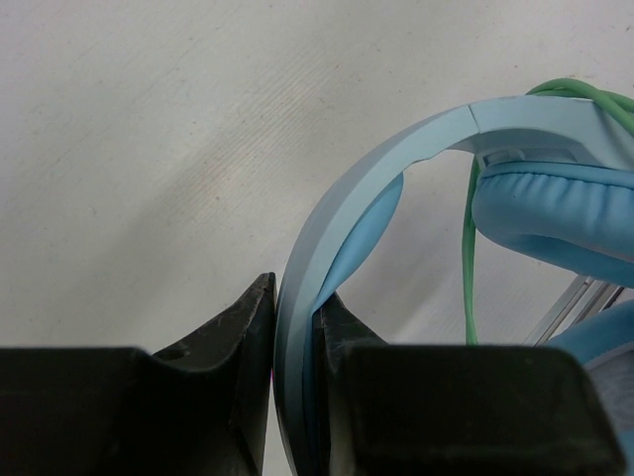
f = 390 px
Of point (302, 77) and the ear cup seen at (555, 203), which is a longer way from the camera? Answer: point (302, 77)
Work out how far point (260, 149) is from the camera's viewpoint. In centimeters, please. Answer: 30.3 centimeters
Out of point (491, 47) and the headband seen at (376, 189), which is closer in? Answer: the headband seen at (376, 189)
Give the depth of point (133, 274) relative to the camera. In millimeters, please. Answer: 288 millimeters
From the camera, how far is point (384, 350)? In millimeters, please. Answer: 33 millimeters
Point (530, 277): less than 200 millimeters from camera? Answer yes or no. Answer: no
